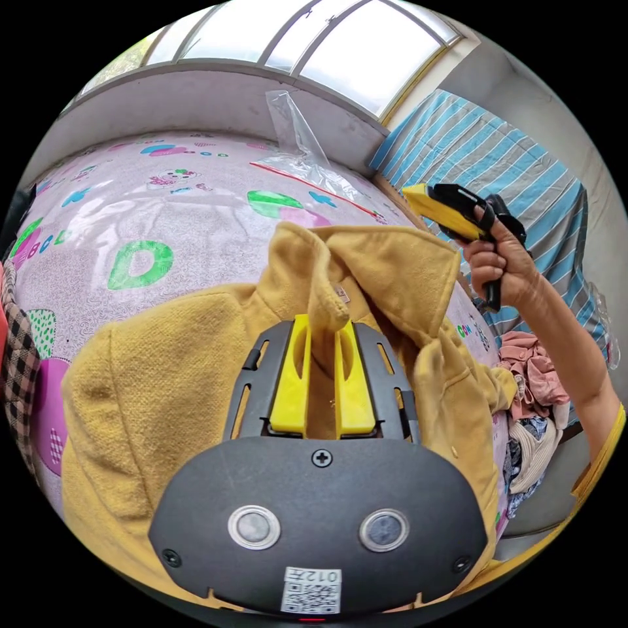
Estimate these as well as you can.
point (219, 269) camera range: 8.2 in
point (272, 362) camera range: 3.4 in
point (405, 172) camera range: 36.2 in
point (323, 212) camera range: 17.0 in
